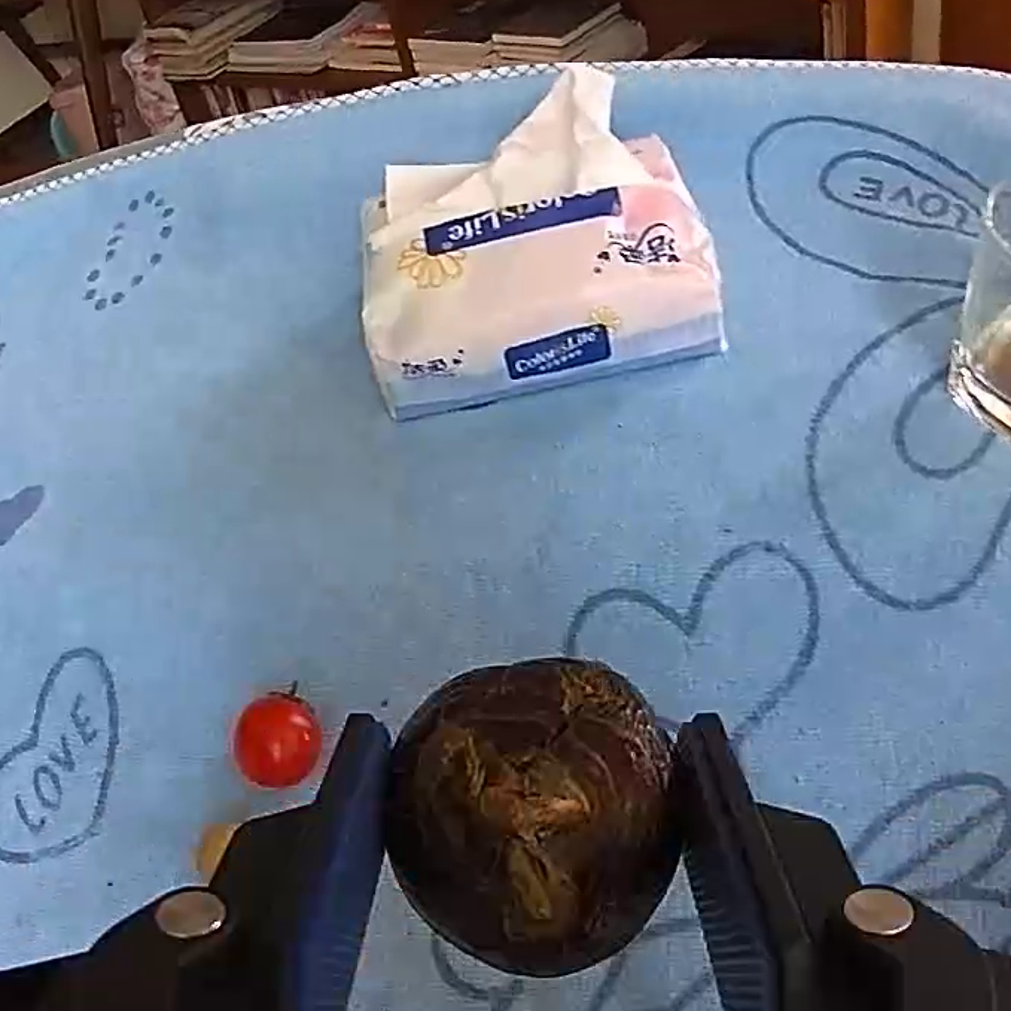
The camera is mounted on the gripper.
> How much is the width of the white tissue pack? Measure in mm. Leave out the unit.
122
> Tell me how far into the scene the red cherry tomato near (276, 743) sits, measured from the camera. Measure in mm. Leave out the unit.
249
